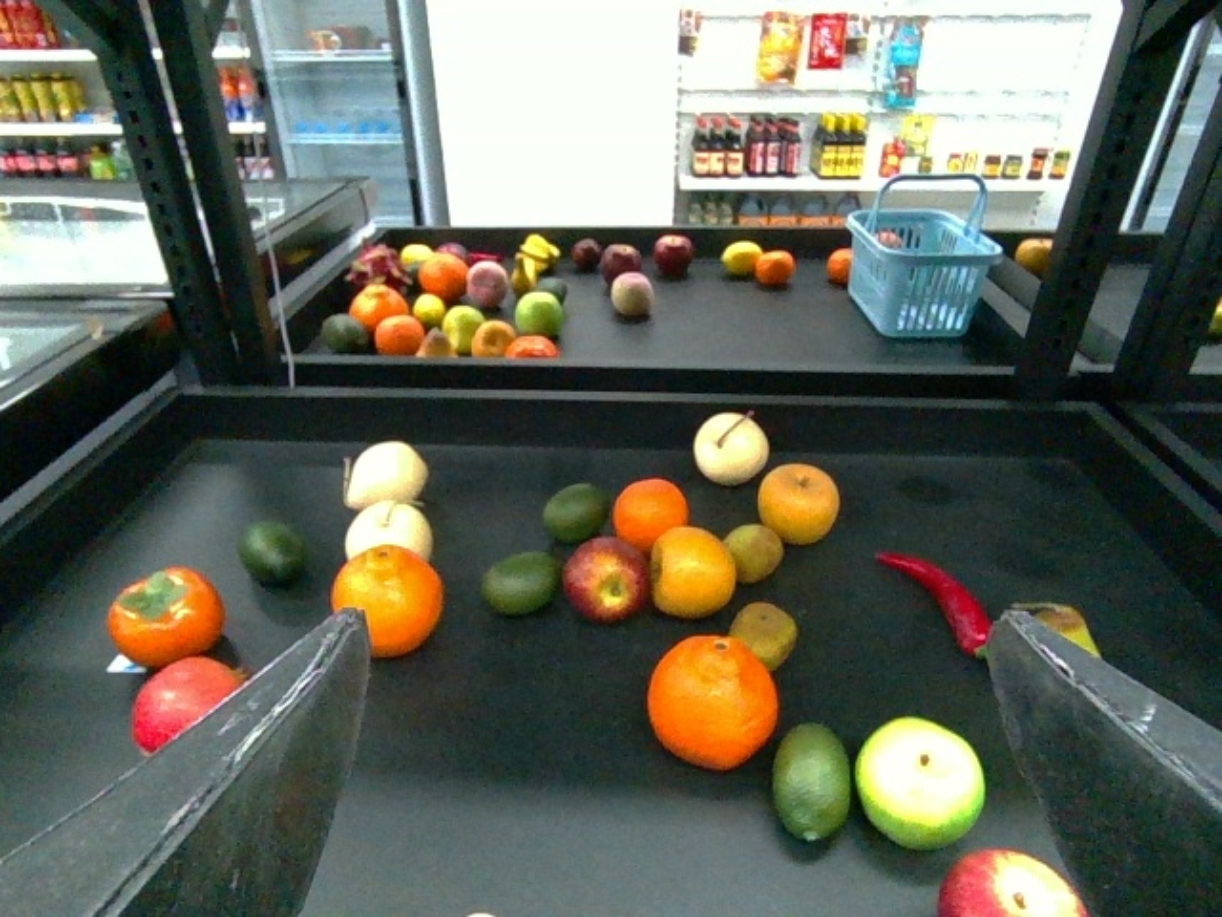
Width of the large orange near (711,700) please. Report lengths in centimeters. 9.5 cm
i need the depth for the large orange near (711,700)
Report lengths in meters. 0.545 m
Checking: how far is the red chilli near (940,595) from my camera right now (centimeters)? 71.6 cm
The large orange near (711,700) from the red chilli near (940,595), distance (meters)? 0.298 m
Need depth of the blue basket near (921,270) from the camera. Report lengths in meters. 1.256 m
